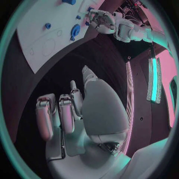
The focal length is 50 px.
Between the spot at pixel 53,71 and the spot at pixel 67,35, which is at greater depth?
The spot at pixel 53,71.
Distance of the spot at pixel 68,55 from camera < 200 mm? Yes or no?
No.
distance from the spot at pixel 68,55 to the spot at pixel 72,52 (mm)? A rough figure will do.
52 mm.
I'd like the distance from the camera to the spot at pixel 50,54. Answer in mm. A rough figure will do.
166 mm.
Does the spot at pixel 50,54 fall at a range of less than 70 mm from the camera? Yes or no?
No.
the spot at pixel 72,52 vs the spot at pixel 51,60, which is further away
The spot at pixel 72,52.
